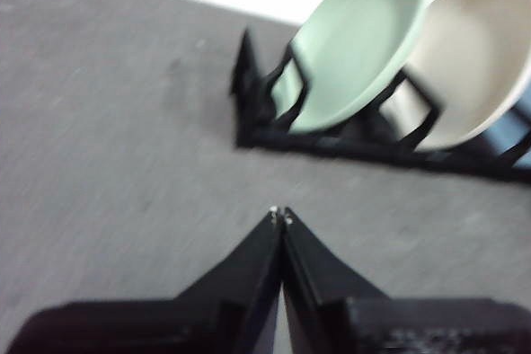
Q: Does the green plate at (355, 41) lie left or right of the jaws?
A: right
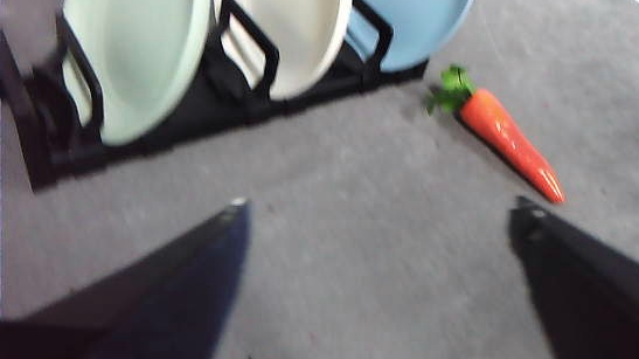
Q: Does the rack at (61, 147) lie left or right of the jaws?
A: left
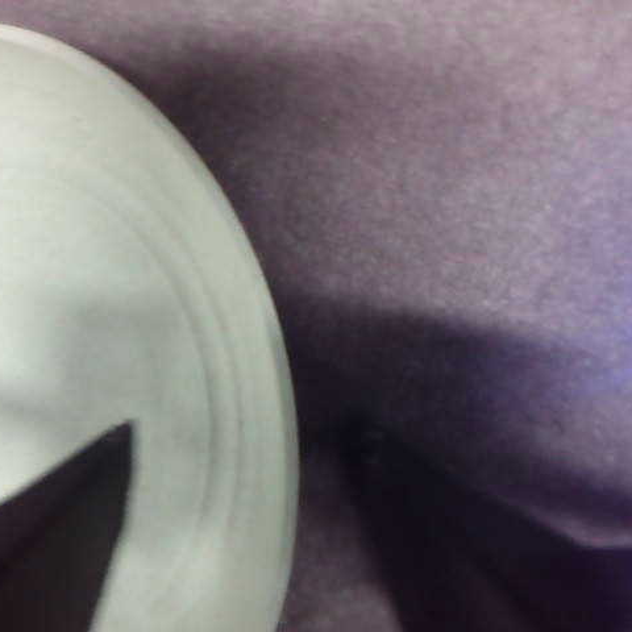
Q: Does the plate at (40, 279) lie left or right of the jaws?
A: left
